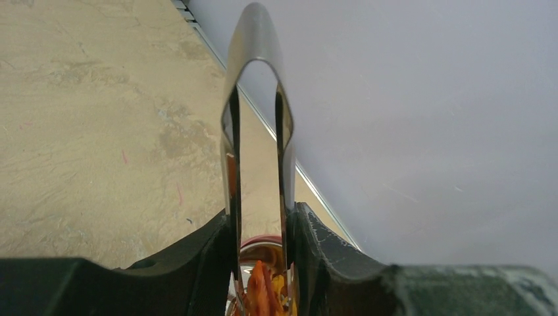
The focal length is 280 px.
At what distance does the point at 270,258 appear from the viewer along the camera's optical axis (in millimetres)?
332

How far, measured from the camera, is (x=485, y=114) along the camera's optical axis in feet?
1.190

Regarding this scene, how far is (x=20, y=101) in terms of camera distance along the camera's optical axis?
284 mm

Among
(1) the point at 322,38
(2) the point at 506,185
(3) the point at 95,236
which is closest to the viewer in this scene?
(3) the point at 95,236

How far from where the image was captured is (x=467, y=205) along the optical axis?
0.411 meters

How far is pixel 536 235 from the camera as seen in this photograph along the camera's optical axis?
1.229 ft

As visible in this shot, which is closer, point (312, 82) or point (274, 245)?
point (274, 245)

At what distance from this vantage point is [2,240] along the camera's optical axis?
225 millimetres

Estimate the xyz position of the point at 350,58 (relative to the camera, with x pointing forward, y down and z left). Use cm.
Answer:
(43.7, -15.6, -10.5)

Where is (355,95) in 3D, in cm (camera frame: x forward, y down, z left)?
(45.1, -10.1, -11.6)

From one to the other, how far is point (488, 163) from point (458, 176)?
0.133 ft

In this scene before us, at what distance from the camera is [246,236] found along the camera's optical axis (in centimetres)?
36.2

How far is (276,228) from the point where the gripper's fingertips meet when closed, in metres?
0.260

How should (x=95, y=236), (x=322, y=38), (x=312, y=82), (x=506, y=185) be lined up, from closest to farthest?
(x=95, y=236), (x=506, y=185), (x=322, y=38), (x=312, y=82)

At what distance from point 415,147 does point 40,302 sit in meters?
0.456

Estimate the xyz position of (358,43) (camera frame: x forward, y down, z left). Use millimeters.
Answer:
(424, -173, -113)

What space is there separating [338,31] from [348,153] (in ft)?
0.642

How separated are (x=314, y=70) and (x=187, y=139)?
0.779 feet

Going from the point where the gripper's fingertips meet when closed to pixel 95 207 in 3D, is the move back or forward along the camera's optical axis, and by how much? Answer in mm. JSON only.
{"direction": "forward", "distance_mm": 127}

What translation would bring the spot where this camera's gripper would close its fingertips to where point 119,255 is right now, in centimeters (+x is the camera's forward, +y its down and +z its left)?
(11.9, 6.7, 14.8)

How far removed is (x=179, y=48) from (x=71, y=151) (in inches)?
9.99

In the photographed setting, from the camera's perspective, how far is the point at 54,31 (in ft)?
1.134

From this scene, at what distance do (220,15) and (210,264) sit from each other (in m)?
0.569

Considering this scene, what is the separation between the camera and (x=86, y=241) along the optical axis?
258 millimetres

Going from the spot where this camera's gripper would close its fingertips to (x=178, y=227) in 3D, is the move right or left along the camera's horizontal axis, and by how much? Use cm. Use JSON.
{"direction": "left", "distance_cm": 10.8}

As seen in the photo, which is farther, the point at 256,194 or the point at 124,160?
the point at 256,194

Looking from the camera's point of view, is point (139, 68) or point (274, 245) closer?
point (274, 245)
